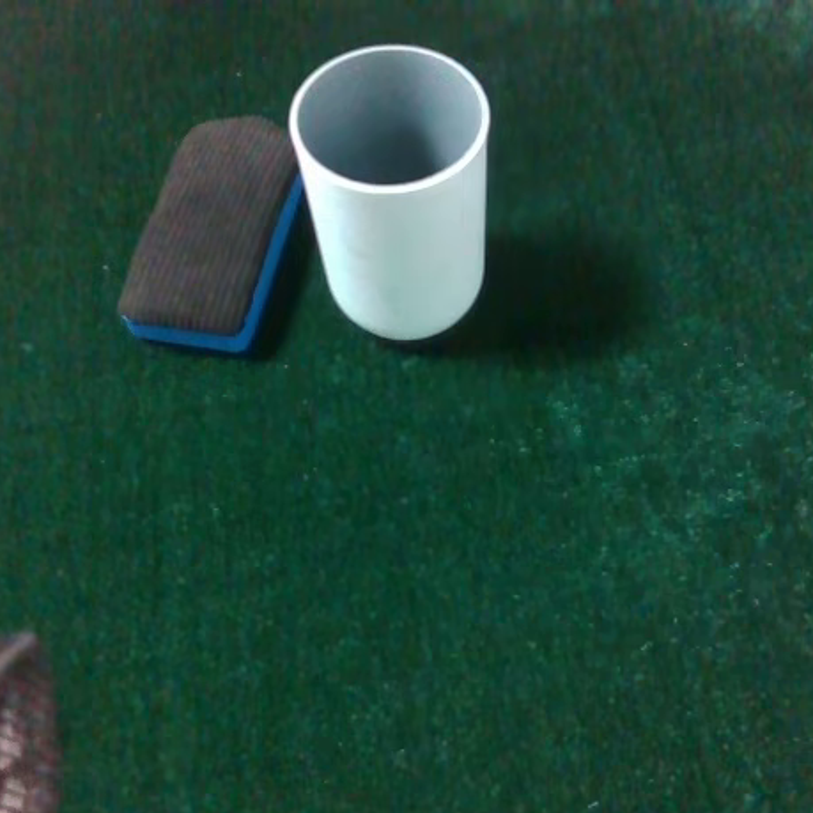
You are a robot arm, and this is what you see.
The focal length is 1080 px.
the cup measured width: 6.7 centimetres
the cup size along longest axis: 11.6 centimetres
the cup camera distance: 43.5 centimetres
